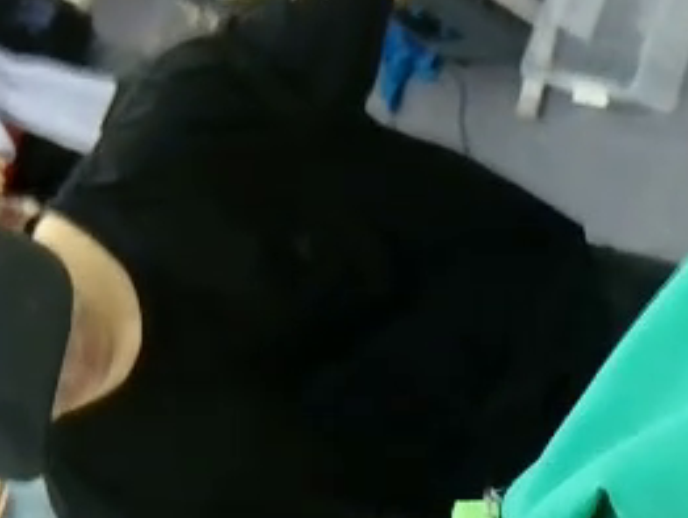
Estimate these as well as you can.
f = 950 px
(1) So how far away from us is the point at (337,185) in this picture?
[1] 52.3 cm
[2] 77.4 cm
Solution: [2] 77.4 cm
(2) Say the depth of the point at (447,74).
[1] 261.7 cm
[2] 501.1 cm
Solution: [1] 261.7 cm
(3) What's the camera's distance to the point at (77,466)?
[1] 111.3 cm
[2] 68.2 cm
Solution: [2] 68.2 cm
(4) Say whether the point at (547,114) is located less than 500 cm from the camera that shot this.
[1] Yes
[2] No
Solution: [1] Yes
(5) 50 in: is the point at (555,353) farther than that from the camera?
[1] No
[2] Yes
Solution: [1] No
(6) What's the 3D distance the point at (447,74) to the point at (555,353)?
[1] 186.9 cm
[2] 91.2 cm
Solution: [1] 186.9 cm
